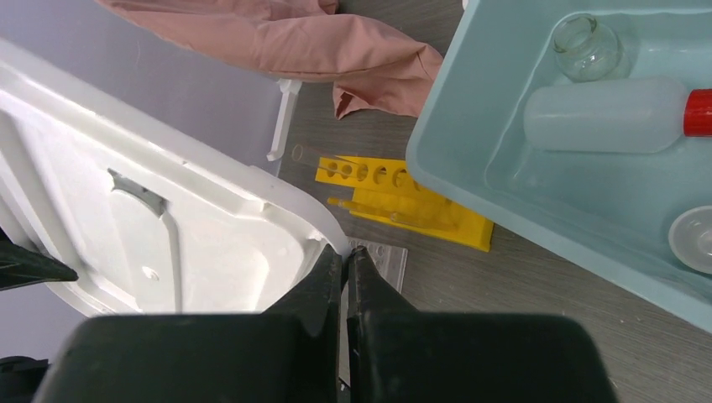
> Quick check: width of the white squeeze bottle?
2.3 inches
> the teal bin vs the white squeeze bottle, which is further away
the teal bin
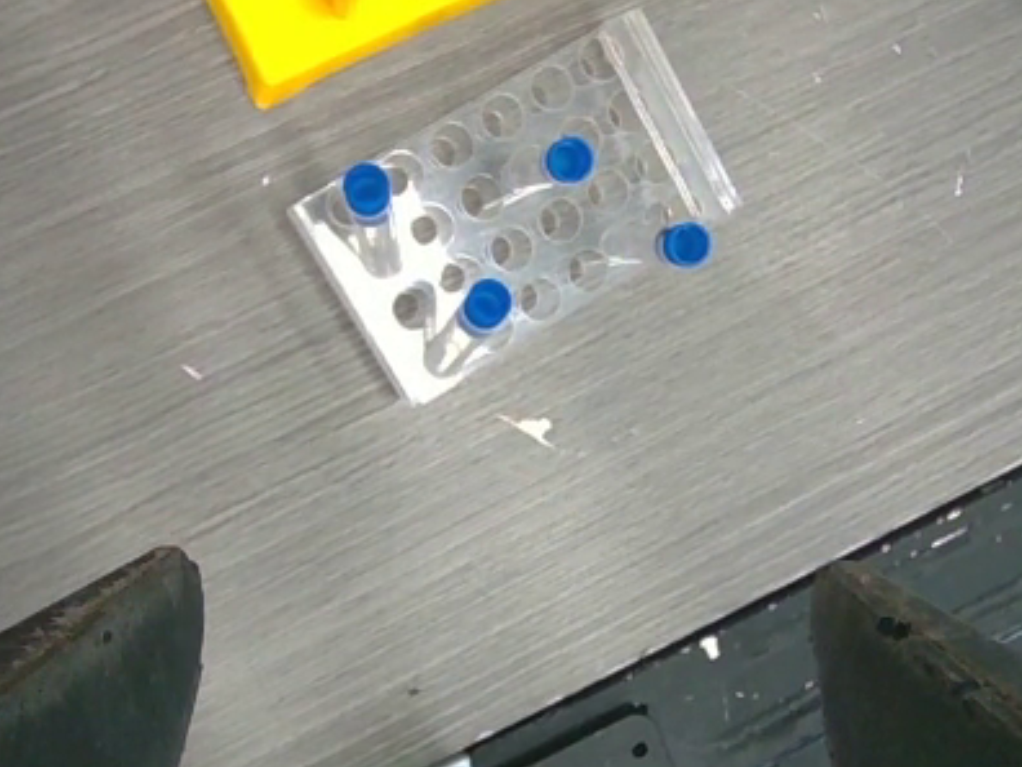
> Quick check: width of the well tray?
3.1 inches
